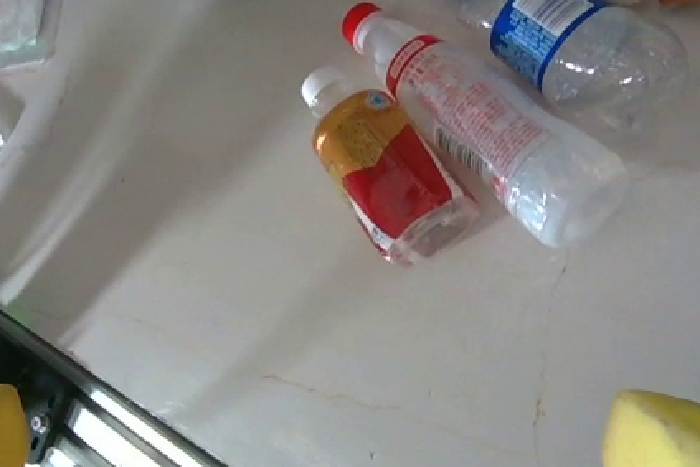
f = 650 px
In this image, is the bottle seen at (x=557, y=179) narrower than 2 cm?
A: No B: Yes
A
